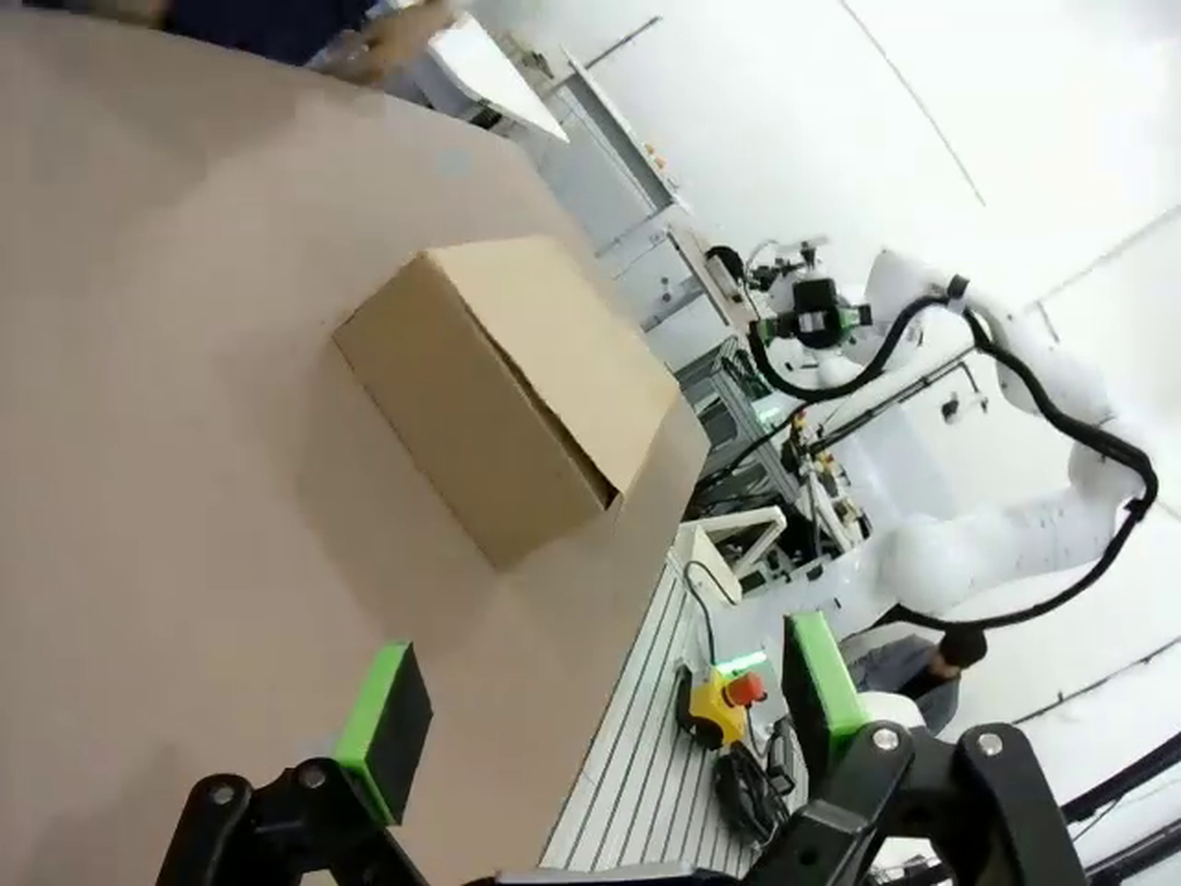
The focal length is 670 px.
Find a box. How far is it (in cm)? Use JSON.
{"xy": [508, 392], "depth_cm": 37.0}
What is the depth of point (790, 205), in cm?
378.4
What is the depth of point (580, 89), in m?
3.483
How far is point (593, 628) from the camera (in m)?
0.477
